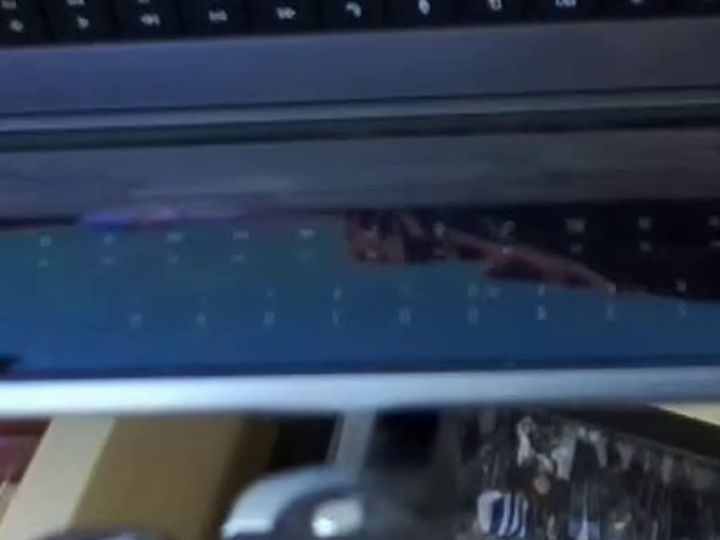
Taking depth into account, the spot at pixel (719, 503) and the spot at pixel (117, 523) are 0.19 metres apart.
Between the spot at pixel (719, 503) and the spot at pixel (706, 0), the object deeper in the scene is the spot at pixel (719, 503).
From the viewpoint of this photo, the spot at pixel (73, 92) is 0.39 metres away.
